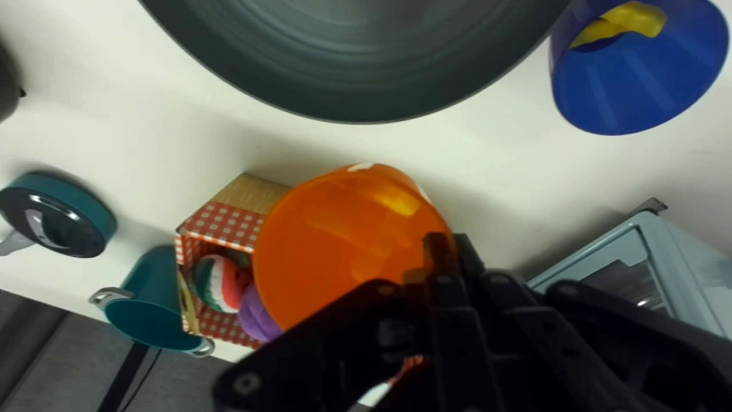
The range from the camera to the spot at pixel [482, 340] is 0.093 meters.
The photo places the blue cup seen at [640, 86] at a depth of 0.247 meters.
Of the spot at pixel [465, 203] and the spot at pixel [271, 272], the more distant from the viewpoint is the spot at pixel [465, 203].
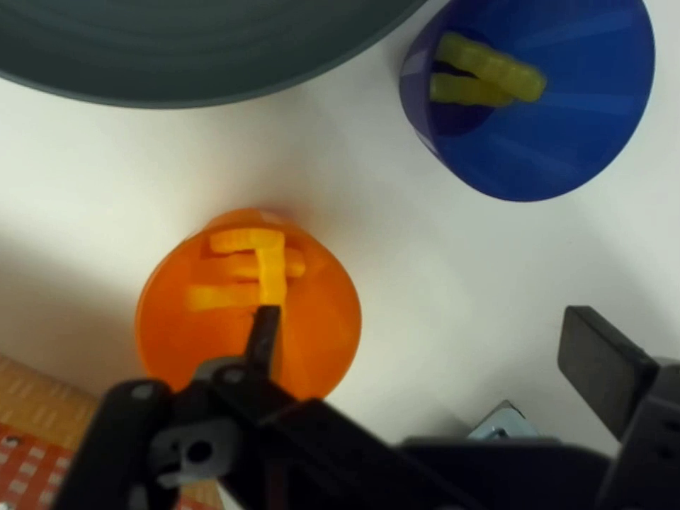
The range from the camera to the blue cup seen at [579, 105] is 0.203 meters.
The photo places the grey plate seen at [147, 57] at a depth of 0.177 meters.
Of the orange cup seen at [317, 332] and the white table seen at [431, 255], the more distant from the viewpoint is the white table.
